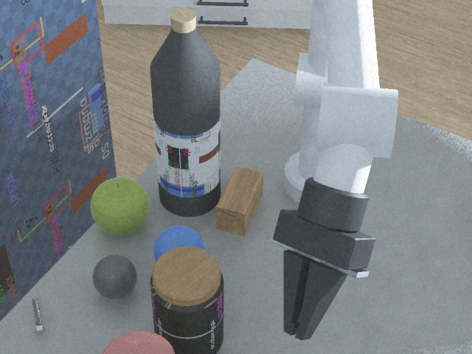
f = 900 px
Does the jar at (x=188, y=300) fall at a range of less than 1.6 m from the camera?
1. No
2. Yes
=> 2.
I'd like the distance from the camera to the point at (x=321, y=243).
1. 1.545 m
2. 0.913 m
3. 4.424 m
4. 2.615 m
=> 2.
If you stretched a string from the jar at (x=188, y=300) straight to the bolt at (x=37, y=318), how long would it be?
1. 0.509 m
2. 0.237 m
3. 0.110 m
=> 2.
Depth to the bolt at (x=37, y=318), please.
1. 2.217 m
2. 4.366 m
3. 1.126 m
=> 3.
